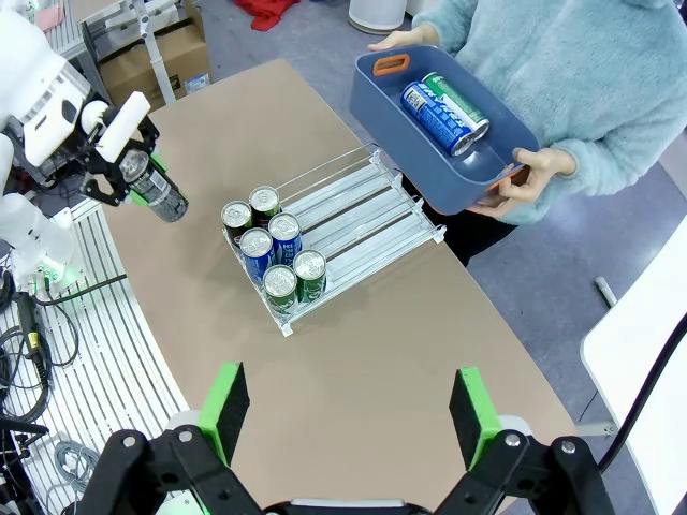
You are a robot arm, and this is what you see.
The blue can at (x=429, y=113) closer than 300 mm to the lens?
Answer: no
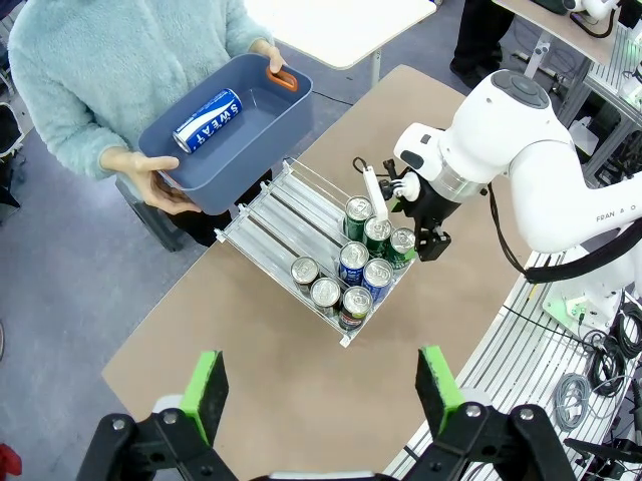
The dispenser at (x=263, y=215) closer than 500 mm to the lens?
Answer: no
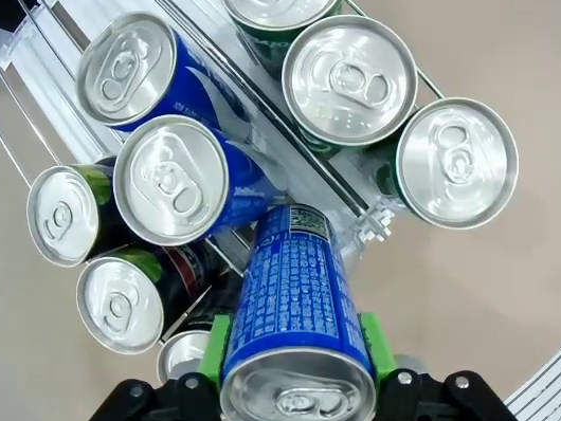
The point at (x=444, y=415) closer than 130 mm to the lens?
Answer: yes
